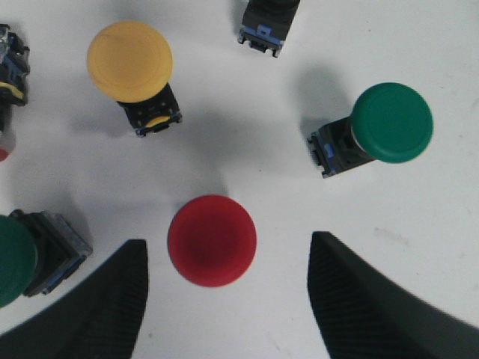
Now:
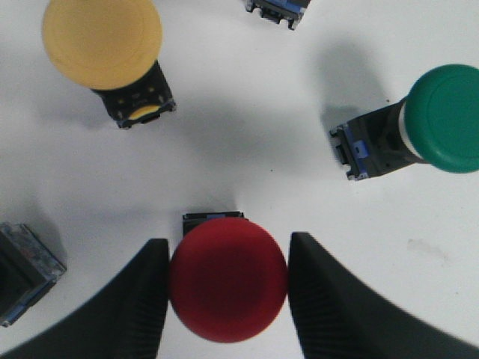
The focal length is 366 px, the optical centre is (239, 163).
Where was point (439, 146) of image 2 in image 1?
[377, 143]
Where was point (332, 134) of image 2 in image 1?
[309, 141]
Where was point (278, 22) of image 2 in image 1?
[264, 51]
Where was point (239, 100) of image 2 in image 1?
[233, 113]
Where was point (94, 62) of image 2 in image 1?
[124, 83]
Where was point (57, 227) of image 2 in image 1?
[85, 216]
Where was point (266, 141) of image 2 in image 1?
[255, 147]
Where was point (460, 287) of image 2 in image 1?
[419, 268]
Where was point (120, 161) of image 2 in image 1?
[137, 163]
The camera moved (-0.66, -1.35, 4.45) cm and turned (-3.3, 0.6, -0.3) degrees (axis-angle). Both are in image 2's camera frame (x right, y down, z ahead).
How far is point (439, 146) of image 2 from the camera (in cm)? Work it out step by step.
Match in image 1: (377, 143)
Lens distortion: small
Corrected for the turn = (377, 143) rotated by (3.3, -0.6, 0.3) degrees = (373, 123)
Shift in x = 373 - 439 = -66 px
Pixels from centre = 373 - 239 = 134 px
Depth = (focal length · move right - pixels from centre · move ahead) / shift = (366 · (-0.66) - 134 · 4.45) / (-66) = (-241.56 - 596.3) / (-66) = -837.86 / (-66) = 12.7 cm
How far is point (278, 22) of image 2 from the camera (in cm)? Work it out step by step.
Match in image 1: (264, 51)
Lens distortion: small
Corrected for the turn = (264, 51) rotated by (3.3, -0.6, 0.3) degrees = (261, 28)
Shift in x = 261 - 278 = -17 px
Pixels from centre = 261 - 239 = 22 px
Depth = (focal length · move right - pixels from centre · move ahead) / shift = (366 · (-0.66) - 22 · 4.45) / (-17) = (-241.56 - 97.9) / (-17) = -339.46 / (-17) = 20.0 cm
